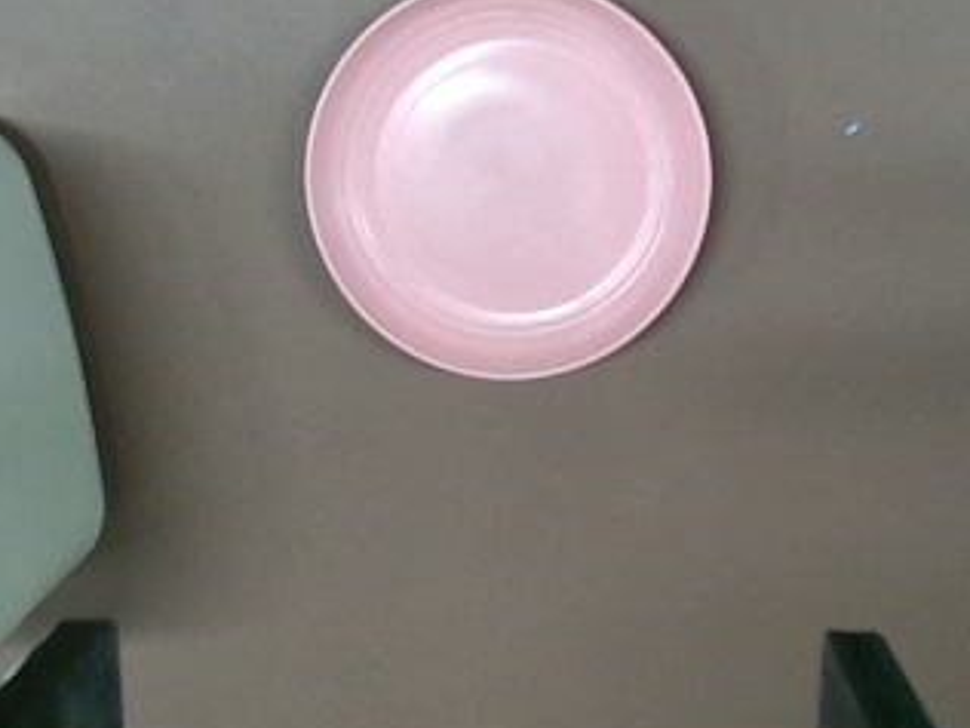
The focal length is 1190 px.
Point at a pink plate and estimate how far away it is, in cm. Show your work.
Position in the image: (508, 155)
Opposite edges: (365, 33), (651, 320)
Size in pixels = √((651 − 365)² + (320 − 33)²) = 405 px
True size ≈ 20.1 cm
Depth = focal length × true size / size in pixels = 1190 × 20.1 / 405 = 59.1 cm
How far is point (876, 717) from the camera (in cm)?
12.8
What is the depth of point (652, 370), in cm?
61.9
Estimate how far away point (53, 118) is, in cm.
61.2
